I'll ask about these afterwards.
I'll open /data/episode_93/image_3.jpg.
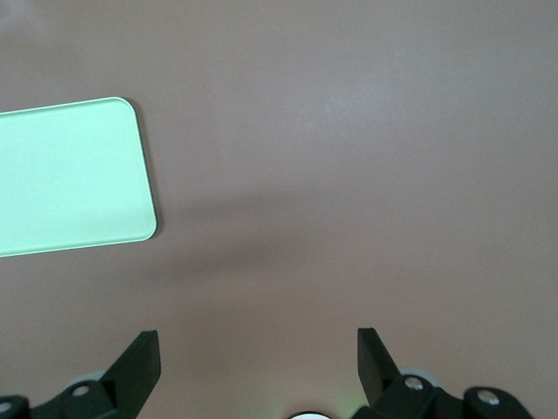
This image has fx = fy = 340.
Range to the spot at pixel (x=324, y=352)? 0.683 m
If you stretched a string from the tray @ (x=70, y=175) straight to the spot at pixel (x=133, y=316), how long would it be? 0.305 m
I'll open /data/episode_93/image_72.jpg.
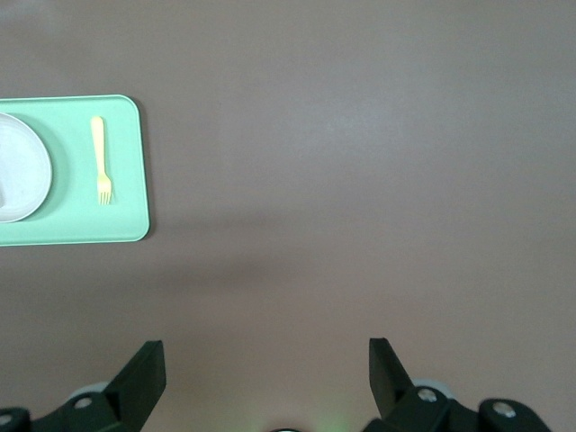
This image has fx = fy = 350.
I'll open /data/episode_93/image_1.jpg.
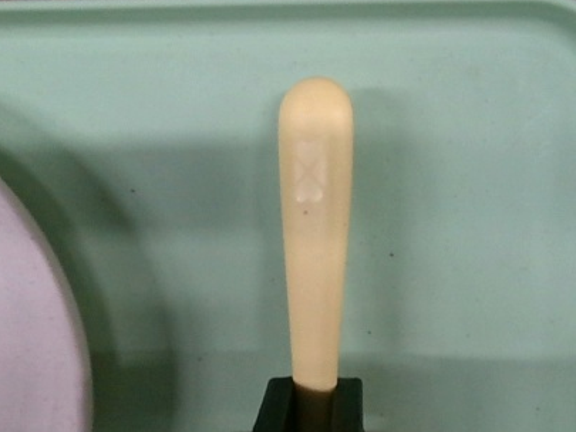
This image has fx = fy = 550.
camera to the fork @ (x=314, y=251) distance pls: 0.135 m
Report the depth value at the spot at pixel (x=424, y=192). 0.166 m
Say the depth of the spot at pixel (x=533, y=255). 0.161 m
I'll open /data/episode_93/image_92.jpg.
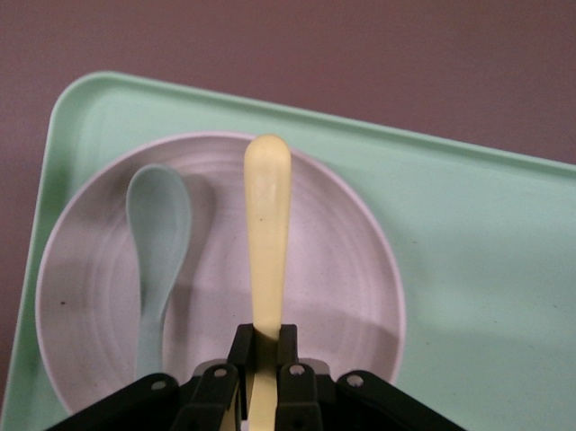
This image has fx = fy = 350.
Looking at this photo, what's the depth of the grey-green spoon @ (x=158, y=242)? 0.191 m
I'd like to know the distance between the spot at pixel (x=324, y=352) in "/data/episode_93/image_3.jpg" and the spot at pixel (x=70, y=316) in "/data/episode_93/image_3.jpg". 0.531 m
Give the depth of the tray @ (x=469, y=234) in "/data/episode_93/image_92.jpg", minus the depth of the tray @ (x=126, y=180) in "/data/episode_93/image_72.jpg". -0.443 m
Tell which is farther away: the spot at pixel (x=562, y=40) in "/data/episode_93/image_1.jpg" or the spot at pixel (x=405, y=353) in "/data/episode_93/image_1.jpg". the spot at pixel (x=405, y=353) in "/data/episode_93/image_1.jpg"
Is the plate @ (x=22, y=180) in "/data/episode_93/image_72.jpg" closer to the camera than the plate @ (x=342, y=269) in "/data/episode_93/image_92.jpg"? no
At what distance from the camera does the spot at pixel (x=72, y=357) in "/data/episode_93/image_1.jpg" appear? 0.193 m
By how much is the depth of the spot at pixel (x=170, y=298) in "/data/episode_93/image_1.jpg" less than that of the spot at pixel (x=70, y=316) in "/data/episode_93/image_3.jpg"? 0.506 m
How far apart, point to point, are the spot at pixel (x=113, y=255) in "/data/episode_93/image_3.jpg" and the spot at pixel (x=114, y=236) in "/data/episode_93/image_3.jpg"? 0.041 m
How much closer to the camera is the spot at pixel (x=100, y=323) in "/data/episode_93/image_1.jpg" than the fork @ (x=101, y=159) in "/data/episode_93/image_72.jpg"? 0.438 m
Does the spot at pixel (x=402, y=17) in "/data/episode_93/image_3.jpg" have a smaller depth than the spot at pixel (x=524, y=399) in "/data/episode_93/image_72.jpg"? yes
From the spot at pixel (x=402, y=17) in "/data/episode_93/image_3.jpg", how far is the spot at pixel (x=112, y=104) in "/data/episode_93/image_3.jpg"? 0.523 m
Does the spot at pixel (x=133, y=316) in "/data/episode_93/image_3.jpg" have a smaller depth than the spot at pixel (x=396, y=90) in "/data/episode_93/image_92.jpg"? no
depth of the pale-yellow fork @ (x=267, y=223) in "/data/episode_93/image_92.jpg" 0.129 m
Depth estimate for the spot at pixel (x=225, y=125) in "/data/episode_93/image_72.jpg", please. 0.626 m
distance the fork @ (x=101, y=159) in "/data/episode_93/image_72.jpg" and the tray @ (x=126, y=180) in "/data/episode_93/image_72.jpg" 0.059 m
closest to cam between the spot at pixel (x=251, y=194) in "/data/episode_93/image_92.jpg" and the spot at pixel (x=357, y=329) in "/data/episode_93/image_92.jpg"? the spot at pixel (x=251, y=194) in "/data/episode_93/image_92.jpg"
